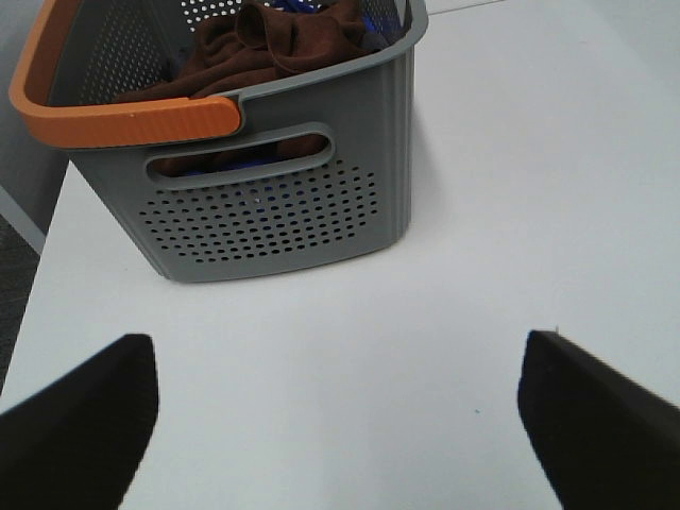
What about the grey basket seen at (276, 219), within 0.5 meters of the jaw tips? Yes.
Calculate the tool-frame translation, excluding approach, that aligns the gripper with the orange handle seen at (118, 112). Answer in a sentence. To line the gripper up with the orange handle seen at (118, 112), it should move 0.120 meters to the left and 0.030 meters up.
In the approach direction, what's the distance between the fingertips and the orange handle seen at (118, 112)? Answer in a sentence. Projected onto the approach axis, the distance from the fingertips to the orange handle seen at (118, 112) comes to 0.201 meters.
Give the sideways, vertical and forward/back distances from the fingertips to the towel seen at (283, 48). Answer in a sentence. To bring the fingertips to the towel seen at (283, 48), the gripper must move 0.040 meters to the left, 0.060 meters up and 0.364 meters forward.
